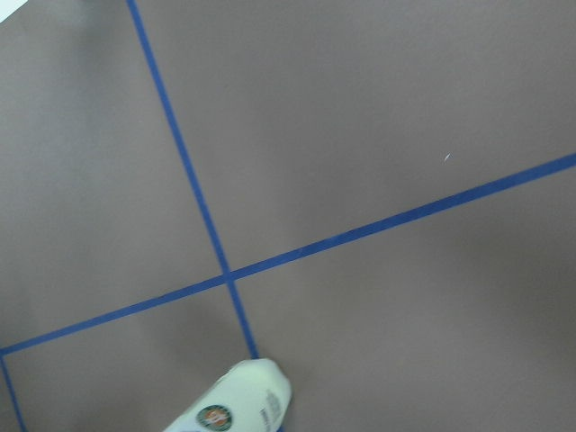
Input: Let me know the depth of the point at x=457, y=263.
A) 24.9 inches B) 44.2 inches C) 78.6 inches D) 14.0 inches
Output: D
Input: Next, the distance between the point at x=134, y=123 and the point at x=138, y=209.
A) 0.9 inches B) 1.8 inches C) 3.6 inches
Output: C
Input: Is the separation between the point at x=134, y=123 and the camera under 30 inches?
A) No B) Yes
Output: B
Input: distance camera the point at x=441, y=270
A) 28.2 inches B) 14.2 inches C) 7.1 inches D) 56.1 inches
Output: B
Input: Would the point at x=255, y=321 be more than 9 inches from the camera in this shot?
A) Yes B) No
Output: A
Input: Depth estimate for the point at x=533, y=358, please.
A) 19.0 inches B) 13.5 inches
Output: B
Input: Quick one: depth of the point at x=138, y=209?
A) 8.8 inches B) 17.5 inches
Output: B
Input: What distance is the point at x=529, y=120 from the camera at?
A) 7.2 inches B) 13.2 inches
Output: B
